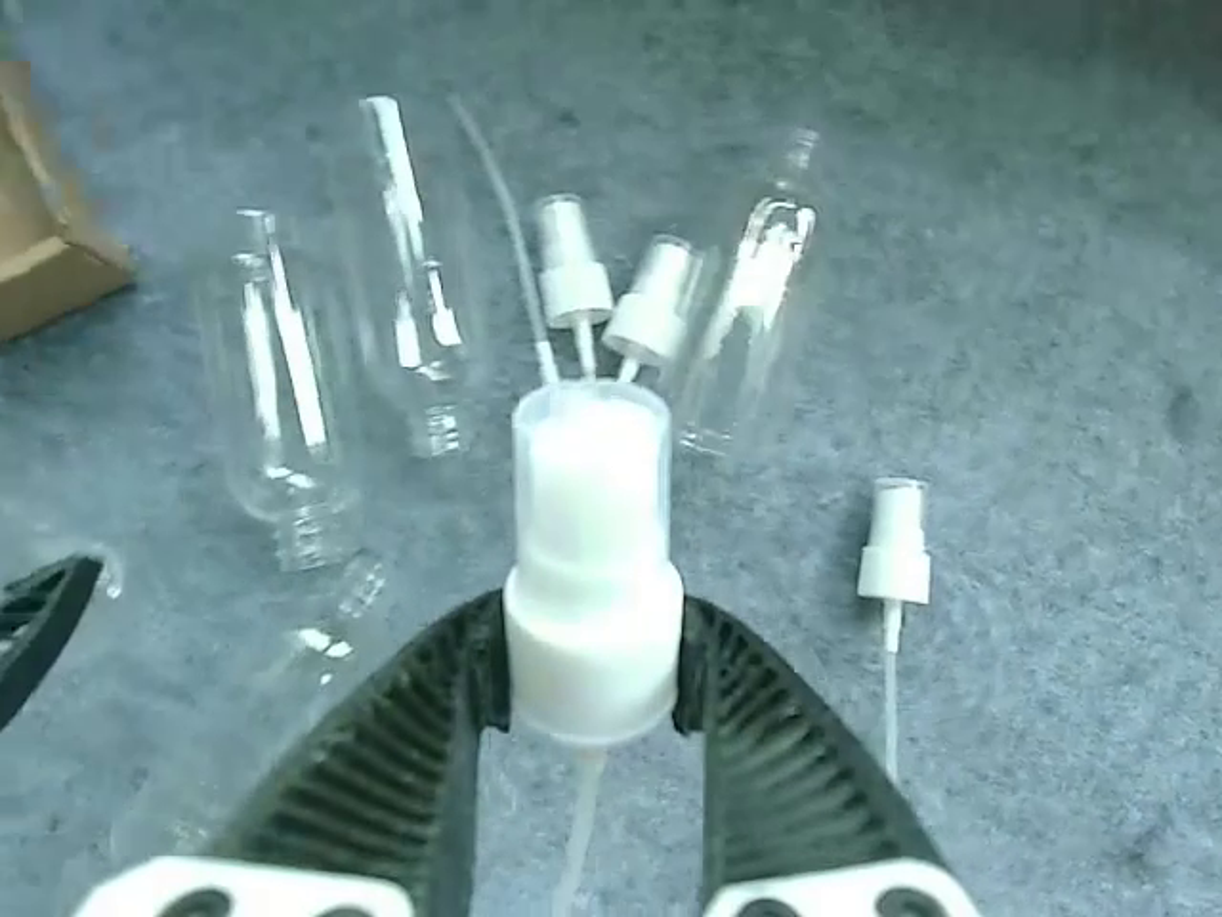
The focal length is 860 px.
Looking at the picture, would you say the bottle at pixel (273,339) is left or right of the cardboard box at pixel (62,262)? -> right
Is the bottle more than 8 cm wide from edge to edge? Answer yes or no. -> No
